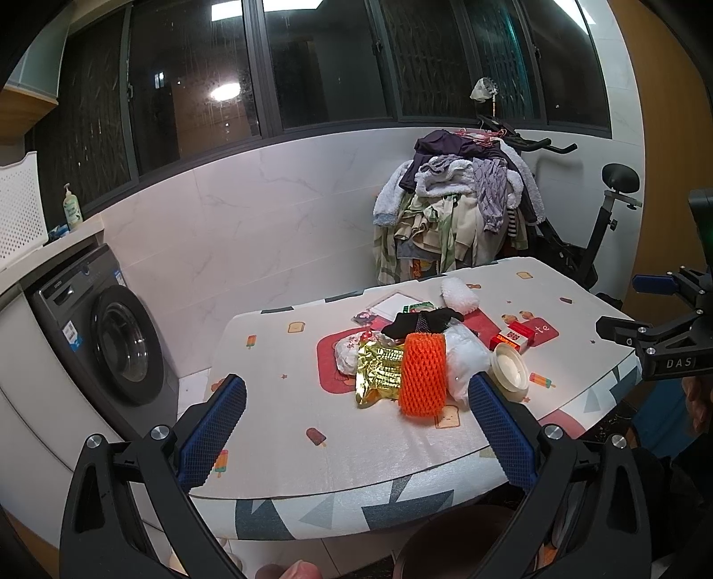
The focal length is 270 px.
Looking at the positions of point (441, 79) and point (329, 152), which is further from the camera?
point (441, 79)

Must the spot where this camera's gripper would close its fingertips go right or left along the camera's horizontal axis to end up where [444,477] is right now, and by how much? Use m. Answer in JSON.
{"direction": "right", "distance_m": 0.119}

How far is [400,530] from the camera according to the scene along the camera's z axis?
25.8cm

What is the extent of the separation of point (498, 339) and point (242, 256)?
1105 mm

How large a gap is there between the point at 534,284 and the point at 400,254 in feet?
2.231

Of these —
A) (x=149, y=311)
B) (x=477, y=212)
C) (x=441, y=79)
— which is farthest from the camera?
(x=441, y=79)

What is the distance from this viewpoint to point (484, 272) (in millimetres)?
742

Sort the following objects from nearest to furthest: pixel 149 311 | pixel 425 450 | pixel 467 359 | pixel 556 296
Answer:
pixel 425 450, pixel 467 359, pixel 556 296, pixel 149 311

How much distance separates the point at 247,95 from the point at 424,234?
1115mm

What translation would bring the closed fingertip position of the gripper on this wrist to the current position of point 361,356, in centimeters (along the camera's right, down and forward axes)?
(1.3, 6.9, 33.6)

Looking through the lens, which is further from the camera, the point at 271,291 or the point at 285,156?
the point at 271,291

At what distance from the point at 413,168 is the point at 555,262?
2.788 ft

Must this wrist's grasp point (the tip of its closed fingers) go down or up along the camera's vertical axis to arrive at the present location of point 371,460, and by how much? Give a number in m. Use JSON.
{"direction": "down", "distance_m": 0.195}

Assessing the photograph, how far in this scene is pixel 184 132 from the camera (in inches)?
38.66

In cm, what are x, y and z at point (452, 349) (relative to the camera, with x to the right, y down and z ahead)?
(14.9, 8.1, 39.3)

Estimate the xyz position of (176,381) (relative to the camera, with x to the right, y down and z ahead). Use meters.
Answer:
(-0.970, 0.467, 1.220)

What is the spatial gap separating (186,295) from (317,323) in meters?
0.863

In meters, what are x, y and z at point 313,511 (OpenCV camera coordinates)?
(-0.053, 0.282, 0.275)

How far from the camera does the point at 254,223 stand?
115.9 cm

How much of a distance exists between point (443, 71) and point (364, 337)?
1.985 metres

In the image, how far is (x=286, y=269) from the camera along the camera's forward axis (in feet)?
4.294

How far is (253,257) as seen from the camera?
1.220 metres

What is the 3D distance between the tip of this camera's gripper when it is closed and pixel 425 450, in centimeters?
29.1

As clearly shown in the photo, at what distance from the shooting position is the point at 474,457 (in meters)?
0.305

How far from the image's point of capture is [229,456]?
1.158 ft

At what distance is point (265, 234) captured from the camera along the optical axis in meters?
1.201

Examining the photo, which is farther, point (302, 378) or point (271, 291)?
point (271, 291)
